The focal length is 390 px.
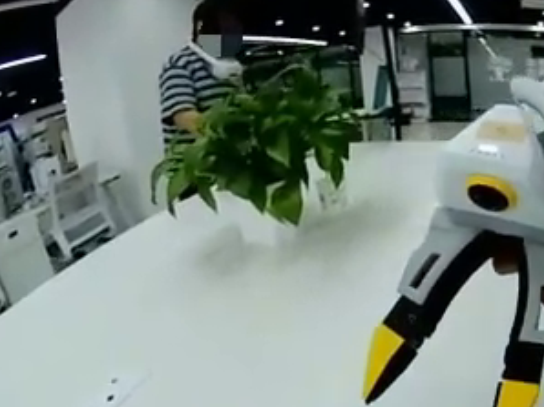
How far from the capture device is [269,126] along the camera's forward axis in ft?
2.094

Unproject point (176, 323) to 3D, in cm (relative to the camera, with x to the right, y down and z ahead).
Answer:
(-15.1, 17.5, 55.9)

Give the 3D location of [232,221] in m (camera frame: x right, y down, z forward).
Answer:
(-0.101, 0.044, 0.990)

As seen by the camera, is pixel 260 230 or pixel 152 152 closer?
pixel 260 230

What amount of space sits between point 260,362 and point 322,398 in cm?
10.3

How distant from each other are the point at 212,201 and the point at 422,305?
575 mm

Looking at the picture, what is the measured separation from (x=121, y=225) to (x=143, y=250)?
2176 millimetres

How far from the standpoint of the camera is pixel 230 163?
2.233 ft

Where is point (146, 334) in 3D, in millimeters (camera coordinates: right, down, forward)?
(-197, 186, 543)

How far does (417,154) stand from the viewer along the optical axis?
1.439 metres

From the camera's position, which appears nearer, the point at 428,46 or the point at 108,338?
the point at 108,338

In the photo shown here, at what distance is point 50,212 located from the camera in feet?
7.963

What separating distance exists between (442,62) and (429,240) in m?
6.476

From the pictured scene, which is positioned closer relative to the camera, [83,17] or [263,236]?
[263,236]

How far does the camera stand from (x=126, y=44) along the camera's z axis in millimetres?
2897

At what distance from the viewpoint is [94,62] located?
9.804ft

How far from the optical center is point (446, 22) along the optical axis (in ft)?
17.691

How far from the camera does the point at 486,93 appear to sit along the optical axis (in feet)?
17.891

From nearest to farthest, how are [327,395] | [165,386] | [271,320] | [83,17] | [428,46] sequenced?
[327,395] → [165,386] → [271,320] → [83,17] → [428,46]

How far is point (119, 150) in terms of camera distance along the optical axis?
9.806 ft

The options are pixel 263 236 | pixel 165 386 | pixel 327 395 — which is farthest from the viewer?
pixel 263 236

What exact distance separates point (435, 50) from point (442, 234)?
6.530 meters

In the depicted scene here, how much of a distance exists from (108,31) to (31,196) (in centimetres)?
147.1
